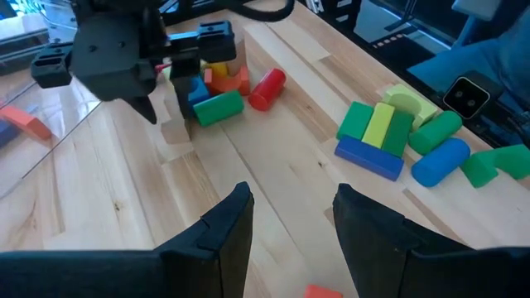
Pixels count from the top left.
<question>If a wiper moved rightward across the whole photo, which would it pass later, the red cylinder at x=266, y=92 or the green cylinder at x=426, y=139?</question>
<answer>the green cylinder</answer>
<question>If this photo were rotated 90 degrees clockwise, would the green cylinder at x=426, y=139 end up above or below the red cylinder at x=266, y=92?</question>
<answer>below</answer>
